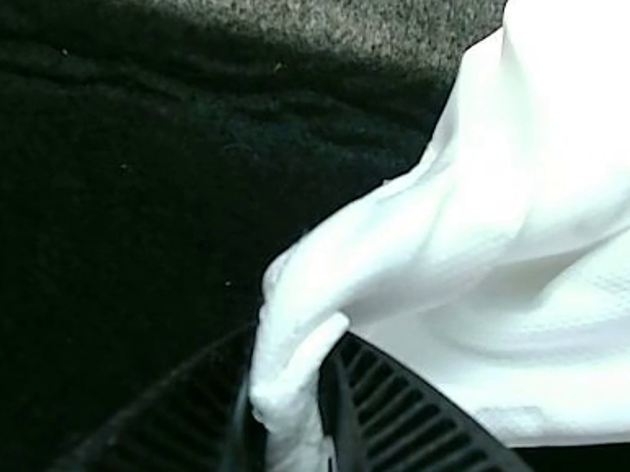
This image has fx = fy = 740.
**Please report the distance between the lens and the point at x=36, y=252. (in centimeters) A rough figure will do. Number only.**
18

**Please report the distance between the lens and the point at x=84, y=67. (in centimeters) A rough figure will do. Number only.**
19

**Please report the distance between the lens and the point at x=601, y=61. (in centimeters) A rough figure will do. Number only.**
15

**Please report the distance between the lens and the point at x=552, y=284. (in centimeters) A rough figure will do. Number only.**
14

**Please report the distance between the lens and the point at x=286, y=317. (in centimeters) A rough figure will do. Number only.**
13

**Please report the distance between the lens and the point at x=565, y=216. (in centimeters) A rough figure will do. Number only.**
14

